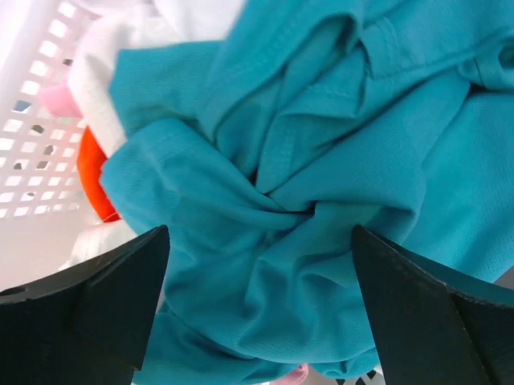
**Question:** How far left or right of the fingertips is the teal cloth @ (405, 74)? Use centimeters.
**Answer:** right 5.3 cm

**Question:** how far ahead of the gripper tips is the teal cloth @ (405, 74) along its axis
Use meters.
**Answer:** 0.026 m

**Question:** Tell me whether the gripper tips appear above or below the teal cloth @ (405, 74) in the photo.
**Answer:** below

